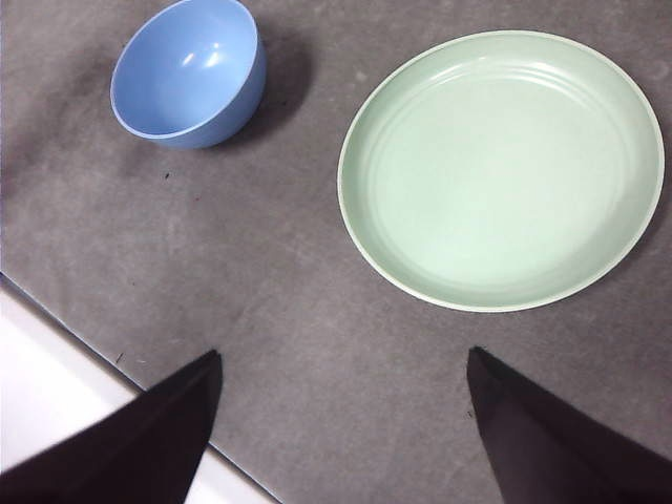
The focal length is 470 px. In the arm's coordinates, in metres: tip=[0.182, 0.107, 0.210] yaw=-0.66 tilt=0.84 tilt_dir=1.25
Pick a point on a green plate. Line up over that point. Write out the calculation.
Green plate: at (500, 167)
Going straight down, the gripper lands at: (450, 417)
Offset right in the image ≈ 0.048 m
Offset up in the image ≈ 0.162 m
Image right, in the arm's axes = (cos(yaw), sin(yaw)) = (cos(-0.66), sin(-0.66)) = (0.790, -0.613)
Image up, in the arm's axes = (-sin(yaw), cos(yaw)) = (0.613, 0.790)
Move = offset right × image right + offset up × image up = 0.048 × (0.790, -0.613) + 0.162 × (0.613, 0.790) = (0.137, 0.099) m
New position = tip + move = (0.182, 0.107) + (0.137, 0.099) = (0.319, 0.206) m
Distance to move = √(0.137² + 0.099²) = 0.169 m
Lined up already (within 0.02 m)? 0.169 ≥ 0.02, so no
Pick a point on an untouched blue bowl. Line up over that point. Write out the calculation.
Untouched blue bowl: at (190, 74)
Going straight down, the gripper lands at: (450, 417)
Offset right in the image ≈ -0.205 m
Offset up in the image ≈ 0.294 m
Image right, in the arm's axes = (cos(yaw), sin(yaw)) = (cos(-0.66), sin(-0.66)) = (0.790, -0.613)
Image up, in the arm's axes = (-sin(yaw), cos(yaw)) = (0.613, 0.790)
Move = offset right × image right + offset up × image up = -0.205 × (0.790, -0.613) + 0.294 × (0.613, 0.790) = (0.018, 0.358) m
New position = tip + move = (0.182, 0.107) + (0.018, 0.358) = (0.200, 0.465) m
Distance to move = √(0.018² + 0.358²) = 0.358 m
Lined up already (within 0.02 m)? 0.358 ≥ 0.02, so no
